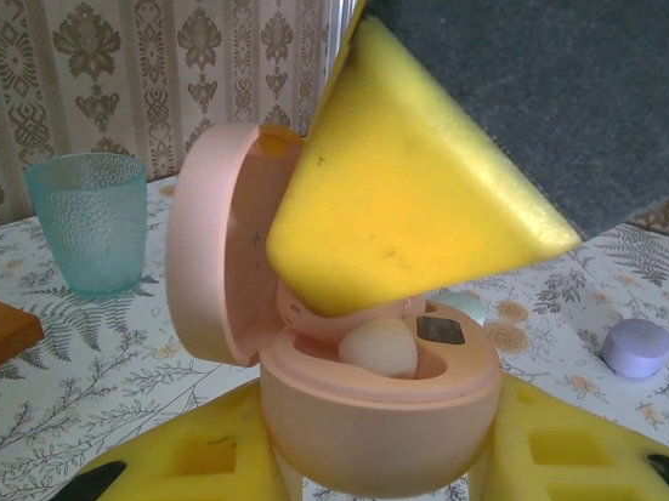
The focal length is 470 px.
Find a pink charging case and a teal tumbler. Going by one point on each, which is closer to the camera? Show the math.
Pink charging case: pixel (363, 432), depth ≈ 6.0 cm
Teal tumbler: pixel (88, 195), depth ≈ 31.7 cm
Depths: 6.0 < 31.7
Closer: pink charging case
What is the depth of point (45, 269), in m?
0.39
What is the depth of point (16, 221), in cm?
45.7
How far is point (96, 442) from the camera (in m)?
0.26
